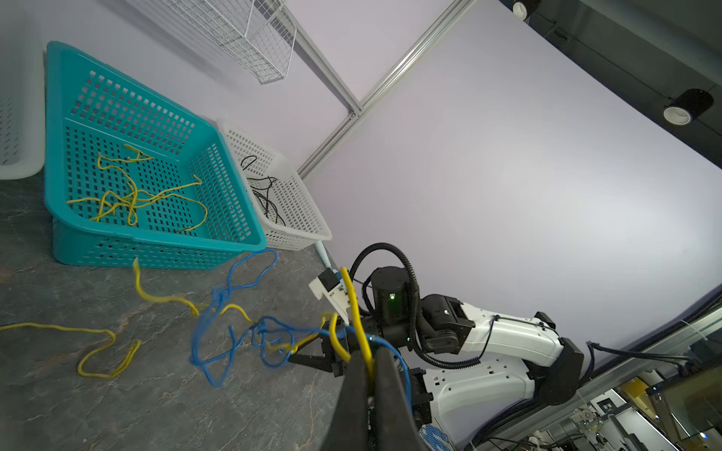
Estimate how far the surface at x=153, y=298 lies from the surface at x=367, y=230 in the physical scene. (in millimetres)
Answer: 647
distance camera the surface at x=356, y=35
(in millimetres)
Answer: 746
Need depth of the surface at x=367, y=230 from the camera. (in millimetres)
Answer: 922
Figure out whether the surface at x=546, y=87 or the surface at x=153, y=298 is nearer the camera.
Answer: surface at x=153, y=298
